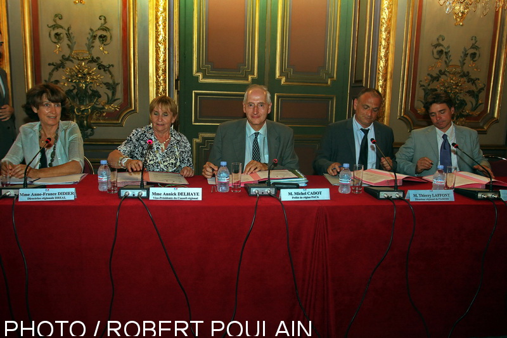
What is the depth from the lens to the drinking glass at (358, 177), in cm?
198.4
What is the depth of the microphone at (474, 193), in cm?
183.8
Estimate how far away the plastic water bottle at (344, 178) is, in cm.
195.3
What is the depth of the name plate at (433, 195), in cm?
177.5
